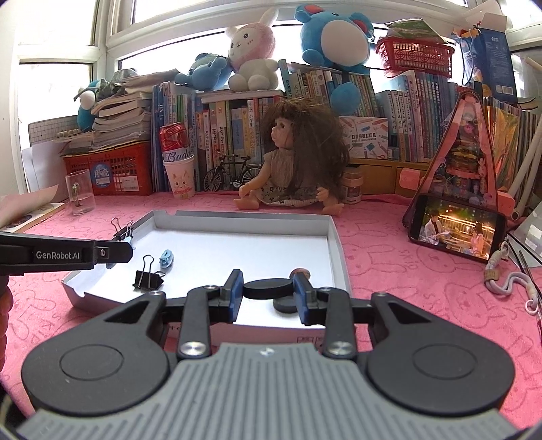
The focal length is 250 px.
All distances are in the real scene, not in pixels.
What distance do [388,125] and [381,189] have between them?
0.509ft

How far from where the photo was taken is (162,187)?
25.69 inches

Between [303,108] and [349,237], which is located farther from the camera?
[303,108]

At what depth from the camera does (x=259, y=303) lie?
0.807ft

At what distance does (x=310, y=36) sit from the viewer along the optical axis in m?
0.501

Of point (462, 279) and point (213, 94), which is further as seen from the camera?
point (213, 94)

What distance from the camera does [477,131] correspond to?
27.0cm

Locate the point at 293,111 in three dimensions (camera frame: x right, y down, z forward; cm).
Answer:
(4.8, -19.2, 43.6)

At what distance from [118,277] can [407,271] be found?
367 millimetres

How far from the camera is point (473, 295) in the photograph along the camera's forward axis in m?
0.215

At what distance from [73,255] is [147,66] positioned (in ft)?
3.062

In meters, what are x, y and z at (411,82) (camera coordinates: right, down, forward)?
(0.340, -0.315, 0.465)

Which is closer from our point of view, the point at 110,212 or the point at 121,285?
the point at 121,285

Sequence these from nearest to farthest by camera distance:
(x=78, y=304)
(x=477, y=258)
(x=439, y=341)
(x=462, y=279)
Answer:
(x=439, y=341)
(x=78, y=304)
(x=462, y=279)
(x=477, y=258)

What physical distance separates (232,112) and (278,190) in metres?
0.247

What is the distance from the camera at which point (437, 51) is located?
430 millimetres

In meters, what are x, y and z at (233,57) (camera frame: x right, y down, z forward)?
(-0.097, -0.446, 0.605)

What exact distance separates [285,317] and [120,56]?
1081 mm

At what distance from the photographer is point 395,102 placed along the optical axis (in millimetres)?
488

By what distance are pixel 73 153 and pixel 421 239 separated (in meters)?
0.965

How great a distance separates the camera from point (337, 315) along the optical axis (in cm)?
7.4

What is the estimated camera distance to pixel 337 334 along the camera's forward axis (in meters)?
0.063

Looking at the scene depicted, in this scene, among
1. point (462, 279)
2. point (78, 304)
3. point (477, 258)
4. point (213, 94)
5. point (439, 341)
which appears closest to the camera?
point (439, 341)
